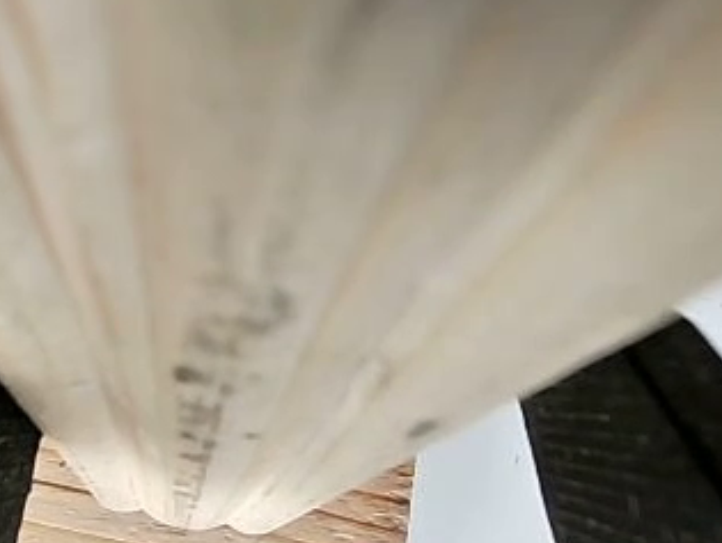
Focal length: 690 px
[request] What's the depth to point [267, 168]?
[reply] Point [267, 168] sits about 0.045 metres away.
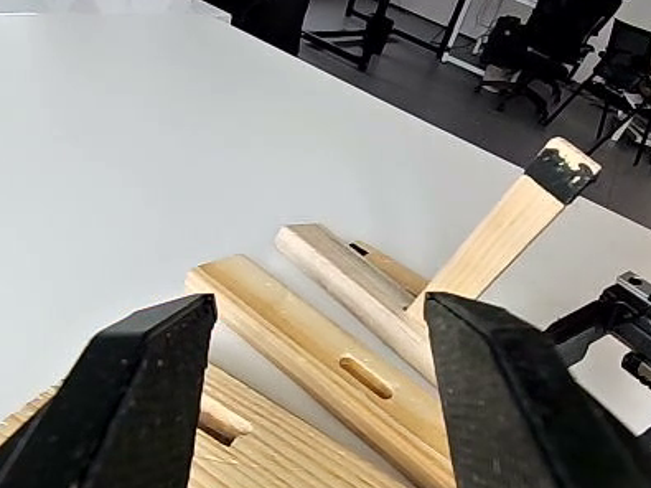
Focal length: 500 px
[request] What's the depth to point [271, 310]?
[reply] Point [271, 310] sits about 0.261 metres away.
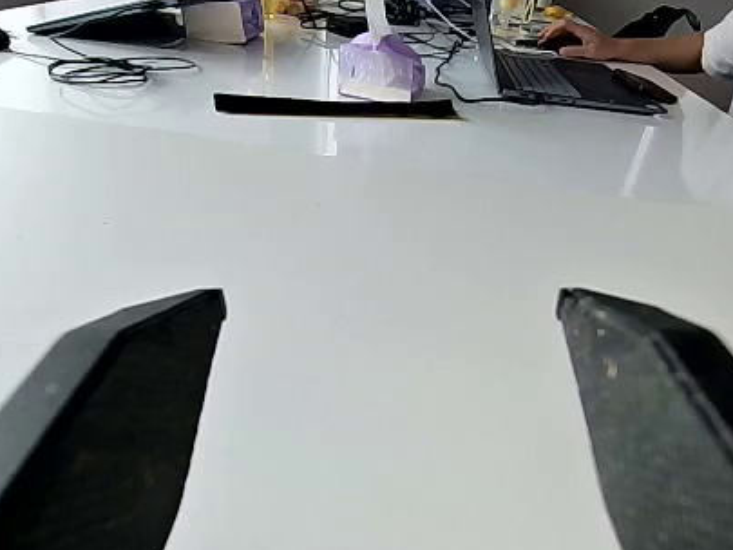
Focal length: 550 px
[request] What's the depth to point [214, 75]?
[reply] Point [214, 75] sits about 0.663 metres away.
